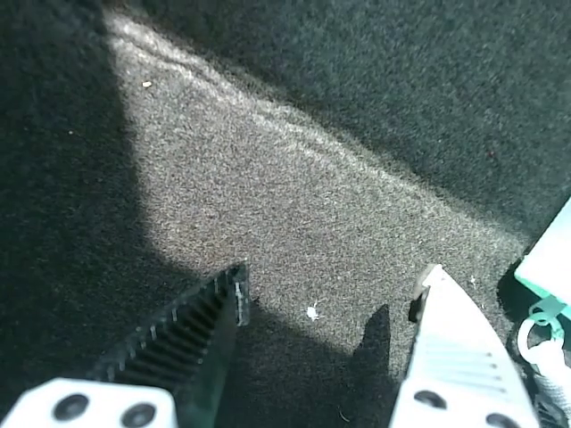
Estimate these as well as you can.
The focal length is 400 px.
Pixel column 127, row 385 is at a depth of 0.082 m.
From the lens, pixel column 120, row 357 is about 0.089 m away.
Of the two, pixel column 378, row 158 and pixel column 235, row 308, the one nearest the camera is pixel column 235, row 308.
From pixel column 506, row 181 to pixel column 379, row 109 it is 0.063 m.
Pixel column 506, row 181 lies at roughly 0.171 m from the camera.
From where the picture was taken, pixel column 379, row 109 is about 0.163 m away.
